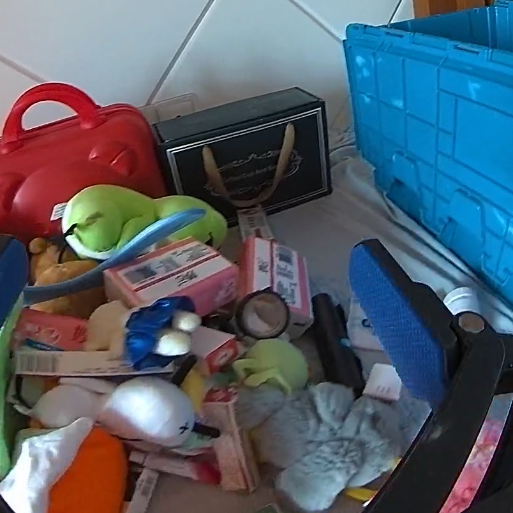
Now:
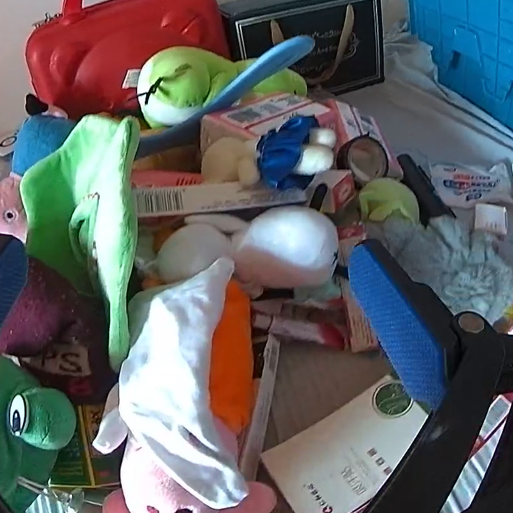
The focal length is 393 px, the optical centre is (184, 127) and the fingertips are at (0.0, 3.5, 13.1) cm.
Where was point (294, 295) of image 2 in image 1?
[158, 445]
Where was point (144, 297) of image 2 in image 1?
[24, 435]
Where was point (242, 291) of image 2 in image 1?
[111, 437]
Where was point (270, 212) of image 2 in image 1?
[133, 382]
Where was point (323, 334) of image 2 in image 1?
[197, 472]
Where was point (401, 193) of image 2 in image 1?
[282, 359]
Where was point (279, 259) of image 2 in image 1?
[133, 424]
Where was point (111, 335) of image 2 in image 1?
out of view
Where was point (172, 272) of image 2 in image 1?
[45, 421]
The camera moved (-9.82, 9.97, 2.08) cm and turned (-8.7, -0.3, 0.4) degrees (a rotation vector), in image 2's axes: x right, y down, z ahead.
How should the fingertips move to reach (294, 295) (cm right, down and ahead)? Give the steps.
In image 1: (158, 445)
Lens distortion: too large to triangulate
Depth by eye ≈ 27.3 cm
Right of the camera ≈ 8.5 cm
Down from the camera ≈ 12.9 cm
From the fingertips = (right, down, depth) - fingertips = (8.5, 12.9, 27.3) - (0.0, 3.5, 13.1) = (8.5, 9.4, 14.2) cm
Between the fingers? no
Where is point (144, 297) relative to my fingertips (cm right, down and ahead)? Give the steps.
In image 1: (24, 435)
Lens distortion: too large to triangulate
Depth by eye ≈ 22.6 cm
Right of the camera ≈ -2.4 cm
Down from the camera ≈ 10.5 cm
From the fingertips = (right, down, depth) - fingertips = (-2.4, 10.5, 22.6) - (0.0, 3.5, 13.1) = (-2.4, 7.0, 9.5) cm
Between the fingers? no
